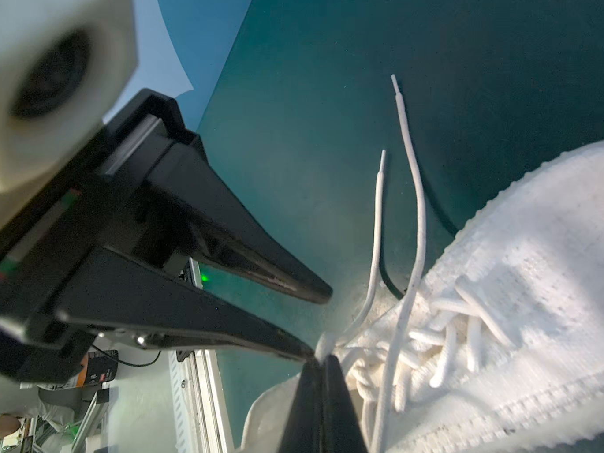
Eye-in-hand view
Are my fingertips within 6 cm of the shoe?
[a] No
[b] Yes

a

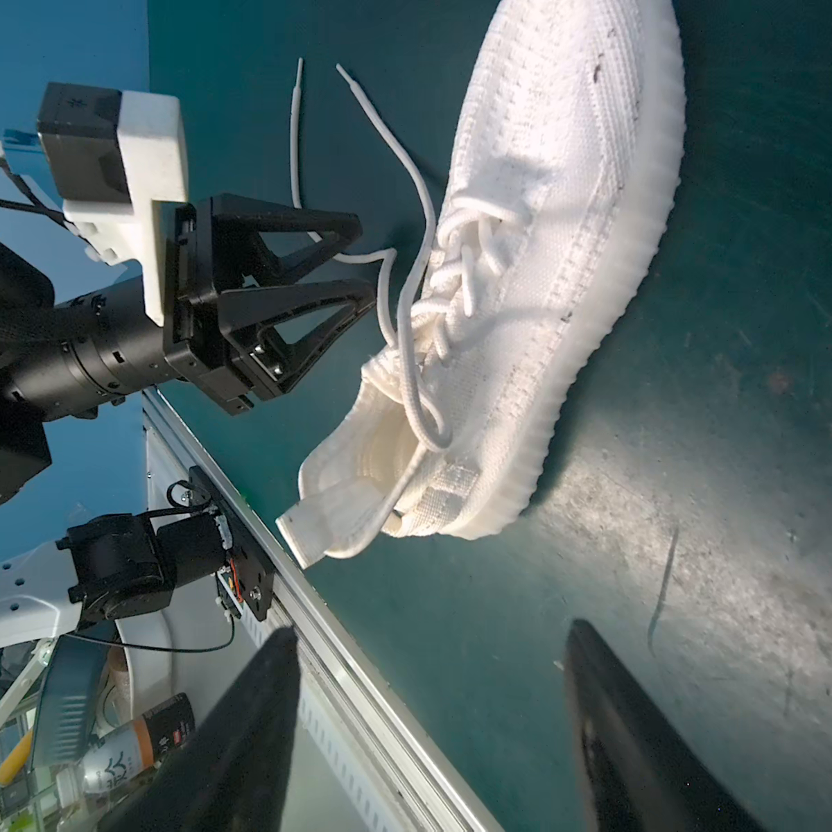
Are my fingertips within 7 cm of the ribbed sole?
[a] Yes
[b] No

b

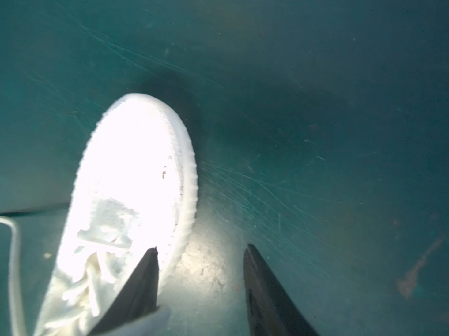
Are my fingertips within 8.5 cm of the shoe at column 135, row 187?
[a] Yes
[b] No

a

